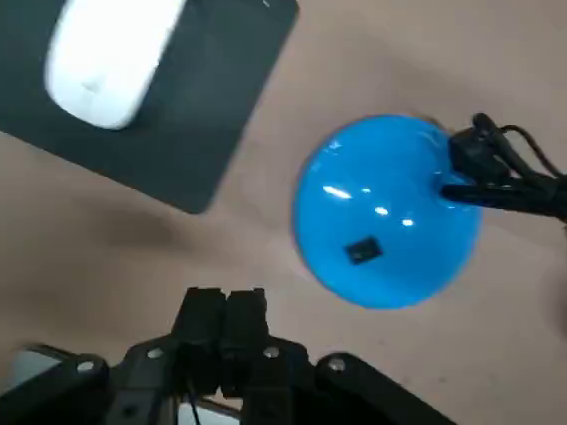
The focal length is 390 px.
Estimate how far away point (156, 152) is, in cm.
25.6
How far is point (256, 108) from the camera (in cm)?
26.3
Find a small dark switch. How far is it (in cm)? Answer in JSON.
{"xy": [360, 250], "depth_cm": 24.4}
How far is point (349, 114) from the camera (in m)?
0.271
